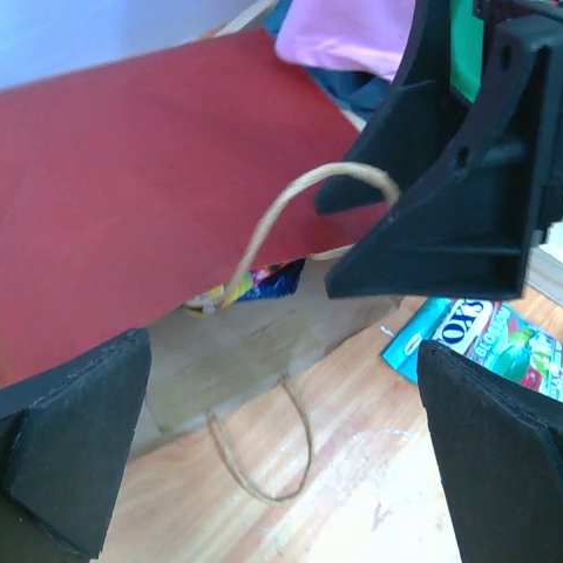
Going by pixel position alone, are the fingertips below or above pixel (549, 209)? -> below
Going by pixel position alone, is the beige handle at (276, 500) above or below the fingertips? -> below
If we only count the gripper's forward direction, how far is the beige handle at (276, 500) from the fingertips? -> around 20 mm
